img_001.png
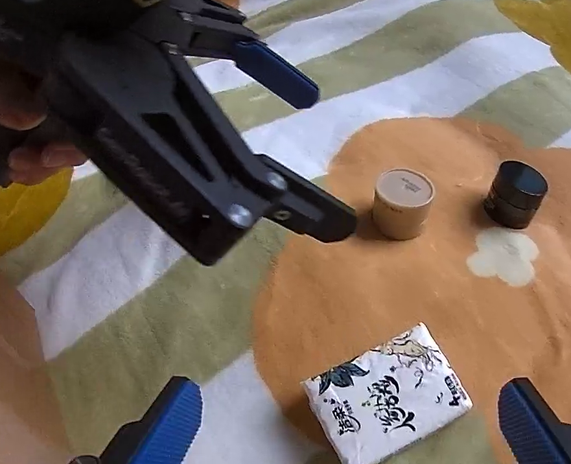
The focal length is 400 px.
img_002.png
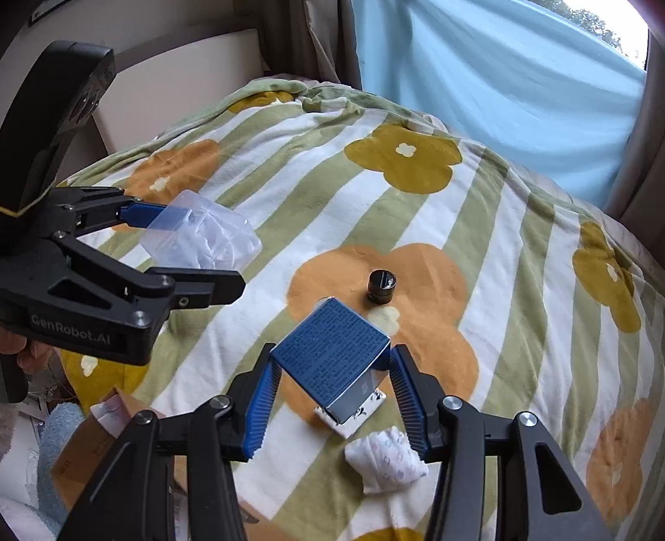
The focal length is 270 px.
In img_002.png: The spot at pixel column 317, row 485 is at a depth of 214 millimetres.
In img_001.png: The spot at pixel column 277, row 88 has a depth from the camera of 214 millimetres.
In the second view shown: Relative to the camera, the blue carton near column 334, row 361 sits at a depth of 94 millimetres.
